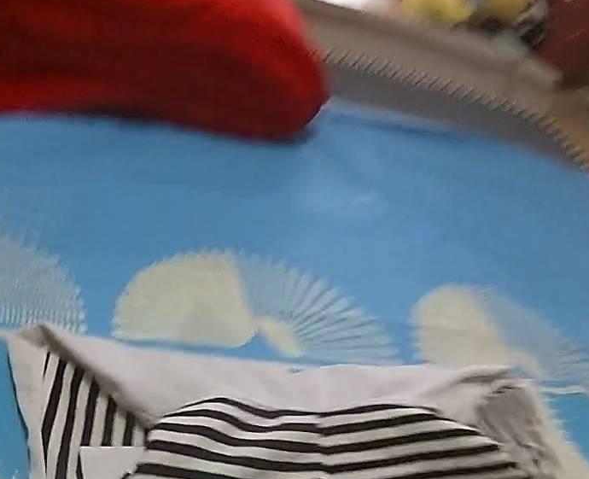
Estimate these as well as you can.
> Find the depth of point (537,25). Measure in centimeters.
~155.0 centimeters
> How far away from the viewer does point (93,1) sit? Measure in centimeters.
~73.4 centimeters
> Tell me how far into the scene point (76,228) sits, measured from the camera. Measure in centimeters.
~63.5 centimeters
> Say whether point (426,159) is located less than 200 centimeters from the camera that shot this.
yep
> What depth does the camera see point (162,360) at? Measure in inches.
~19.7 inches
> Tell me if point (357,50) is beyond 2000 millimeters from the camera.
nope
